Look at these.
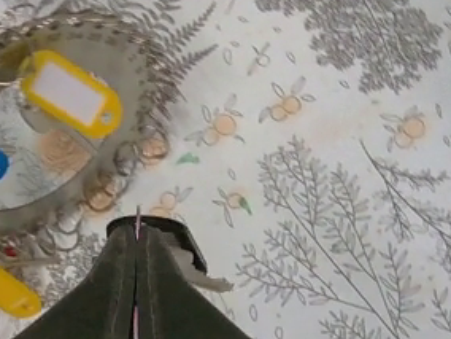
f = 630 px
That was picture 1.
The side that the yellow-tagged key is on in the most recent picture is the left.
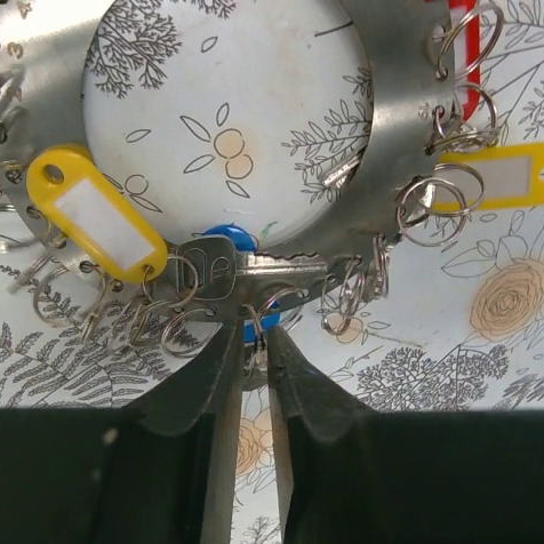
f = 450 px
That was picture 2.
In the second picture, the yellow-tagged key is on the left.
